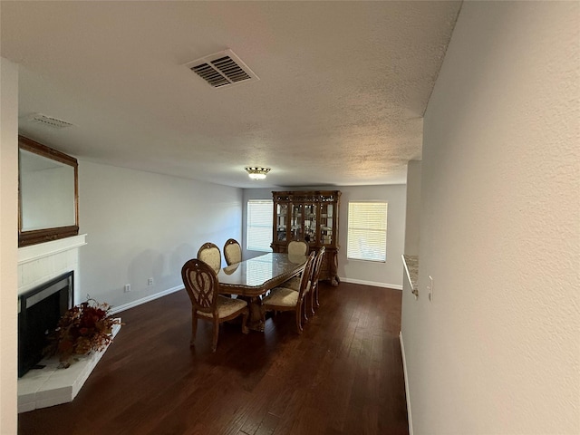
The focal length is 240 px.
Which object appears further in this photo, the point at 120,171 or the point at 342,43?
the point at 120,171

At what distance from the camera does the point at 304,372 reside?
2.35 m

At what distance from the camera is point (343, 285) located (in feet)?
17.3

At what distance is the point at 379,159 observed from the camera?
2.84 m

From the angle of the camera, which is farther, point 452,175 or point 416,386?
point 416,386

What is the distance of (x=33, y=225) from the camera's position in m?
2.18

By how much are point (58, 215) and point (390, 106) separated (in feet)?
11.0

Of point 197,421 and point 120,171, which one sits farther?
point 120,171

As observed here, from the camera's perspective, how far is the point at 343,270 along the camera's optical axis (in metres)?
5.51

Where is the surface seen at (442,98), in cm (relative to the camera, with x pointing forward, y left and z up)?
(104, -65, 51)

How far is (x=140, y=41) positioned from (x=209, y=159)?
2.07 m

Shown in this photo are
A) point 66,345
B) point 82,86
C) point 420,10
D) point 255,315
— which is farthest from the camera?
point 255,315

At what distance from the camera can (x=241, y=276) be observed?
3189 mm

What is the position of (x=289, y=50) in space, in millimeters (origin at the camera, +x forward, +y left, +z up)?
(956, 2, 653)

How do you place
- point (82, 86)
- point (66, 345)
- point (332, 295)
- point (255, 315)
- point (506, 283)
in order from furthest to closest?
point (332, 295), point (255, 315), point (66, 345), point (82, 86), point (506, 283)

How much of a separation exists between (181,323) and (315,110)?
330 centimetres

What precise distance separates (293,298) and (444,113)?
107 inches

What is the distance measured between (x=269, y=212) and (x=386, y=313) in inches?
142

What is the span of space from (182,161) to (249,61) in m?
2.38

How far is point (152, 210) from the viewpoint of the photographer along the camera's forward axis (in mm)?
4219

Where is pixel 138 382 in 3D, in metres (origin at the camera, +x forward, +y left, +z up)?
(2.18, 1.35, -1.47)

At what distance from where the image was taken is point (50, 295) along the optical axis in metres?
2.49

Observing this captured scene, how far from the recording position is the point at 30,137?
2.21 metres
